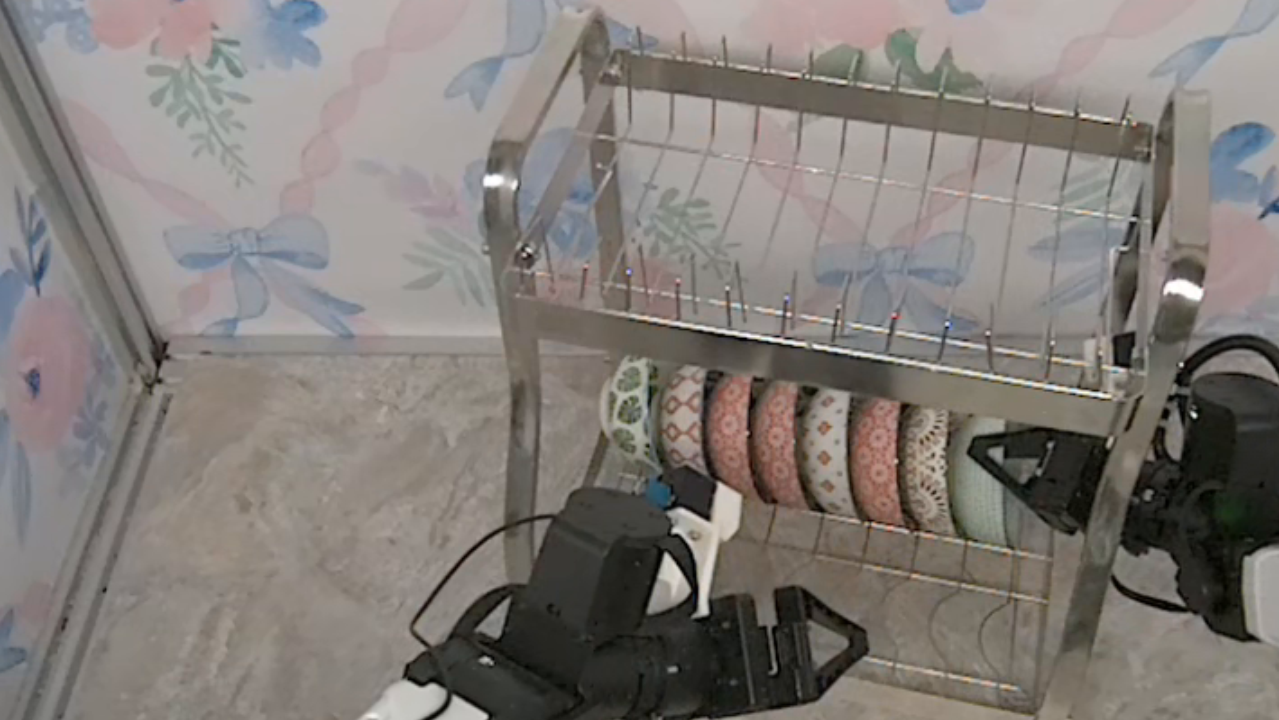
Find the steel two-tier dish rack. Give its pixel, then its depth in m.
(910, 329), 1.270 m
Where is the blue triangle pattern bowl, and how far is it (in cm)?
(682, 390), 102.7 cm
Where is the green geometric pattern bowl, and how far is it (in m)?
(827, 410), 1.017 m
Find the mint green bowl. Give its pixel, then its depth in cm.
(985, 507), 99.1 cm
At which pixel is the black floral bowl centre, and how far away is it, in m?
(729, 403), 1.023 m
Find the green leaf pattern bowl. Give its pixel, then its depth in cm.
(628, 459), 104.2 cm
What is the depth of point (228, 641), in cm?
103.6
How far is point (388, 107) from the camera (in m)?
1.07
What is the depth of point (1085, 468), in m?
0.91
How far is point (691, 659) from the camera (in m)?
0.75
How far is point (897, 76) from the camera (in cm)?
106.9
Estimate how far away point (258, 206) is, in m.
1.15
